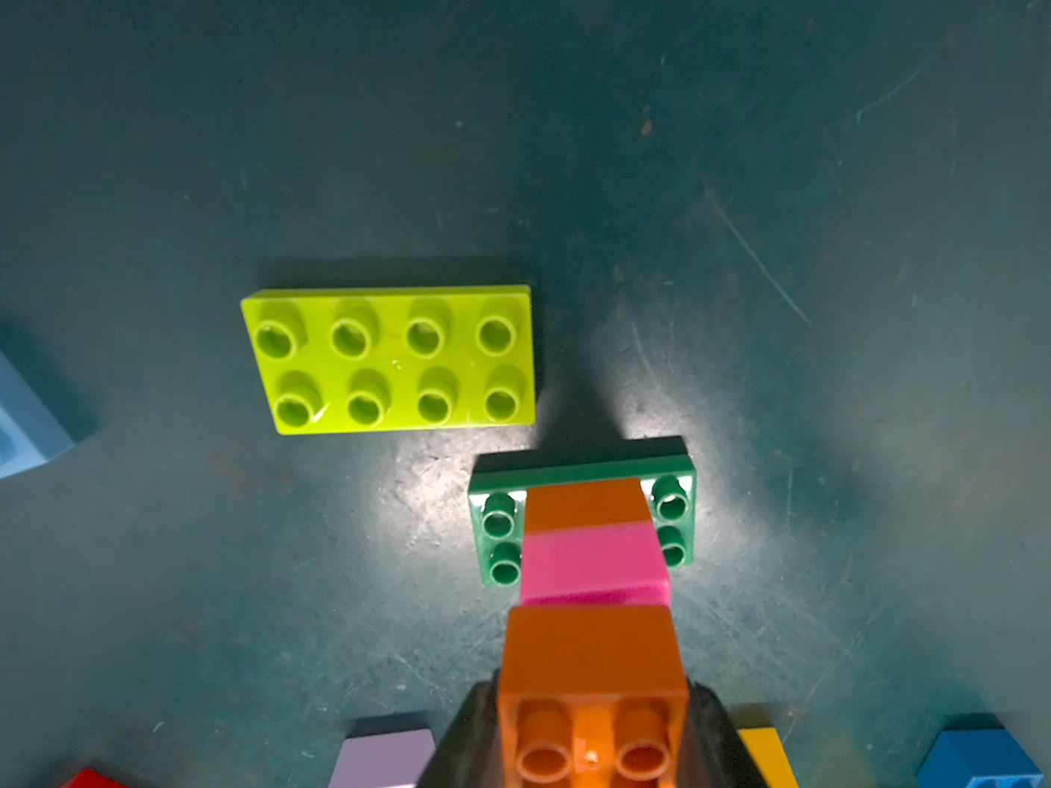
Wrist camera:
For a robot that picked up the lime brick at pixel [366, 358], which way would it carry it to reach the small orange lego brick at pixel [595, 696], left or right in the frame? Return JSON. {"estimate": "right"}
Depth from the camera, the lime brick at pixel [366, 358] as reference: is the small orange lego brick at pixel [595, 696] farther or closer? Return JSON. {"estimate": "closer"}
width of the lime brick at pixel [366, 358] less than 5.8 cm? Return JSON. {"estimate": true}
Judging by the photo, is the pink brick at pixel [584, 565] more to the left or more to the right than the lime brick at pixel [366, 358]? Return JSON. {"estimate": "right"}
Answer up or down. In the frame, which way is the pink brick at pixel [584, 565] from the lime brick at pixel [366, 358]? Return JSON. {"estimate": "down"}
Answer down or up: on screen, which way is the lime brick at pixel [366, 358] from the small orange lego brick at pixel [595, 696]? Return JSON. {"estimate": "up"}
